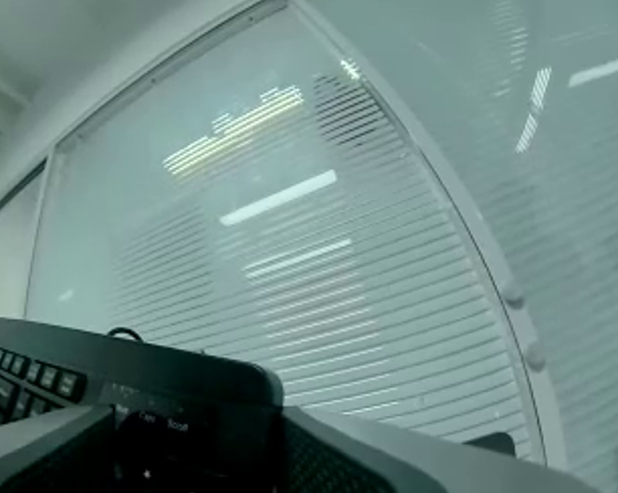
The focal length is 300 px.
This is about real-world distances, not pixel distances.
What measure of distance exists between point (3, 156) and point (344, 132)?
225.8 cm

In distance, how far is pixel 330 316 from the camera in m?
0.536

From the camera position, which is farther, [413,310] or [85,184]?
[85,184]

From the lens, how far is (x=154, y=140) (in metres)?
0.891

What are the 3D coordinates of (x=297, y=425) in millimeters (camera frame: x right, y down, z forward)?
(-1, 56, 91)

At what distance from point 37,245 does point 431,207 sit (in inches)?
49.82

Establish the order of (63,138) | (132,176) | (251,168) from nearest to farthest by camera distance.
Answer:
(251,168)
(132,176)
(63,138)

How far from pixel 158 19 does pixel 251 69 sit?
36.17 inches

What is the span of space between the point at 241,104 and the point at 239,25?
18.97 inches

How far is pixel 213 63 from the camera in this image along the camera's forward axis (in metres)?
0.984

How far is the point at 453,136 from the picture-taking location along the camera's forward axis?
23.53 inches

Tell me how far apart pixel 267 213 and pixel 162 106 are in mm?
689

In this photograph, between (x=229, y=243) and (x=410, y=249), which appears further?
(x=229, y=243)

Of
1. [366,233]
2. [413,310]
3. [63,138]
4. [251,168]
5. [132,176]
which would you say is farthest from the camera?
[63,138]

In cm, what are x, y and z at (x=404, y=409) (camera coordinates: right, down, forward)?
(15.5, 23.8, 44.8)

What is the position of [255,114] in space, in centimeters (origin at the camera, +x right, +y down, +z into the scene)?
(-13.0, -36.1, 79.5)

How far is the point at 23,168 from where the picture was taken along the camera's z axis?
1.127 metres

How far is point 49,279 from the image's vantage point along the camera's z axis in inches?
30.30

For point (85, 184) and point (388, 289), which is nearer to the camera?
point (388, 289)

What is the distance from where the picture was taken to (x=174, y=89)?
3.251 ft

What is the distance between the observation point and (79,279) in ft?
2.397

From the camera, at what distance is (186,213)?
0.719m

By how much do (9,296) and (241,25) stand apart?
154.3cm
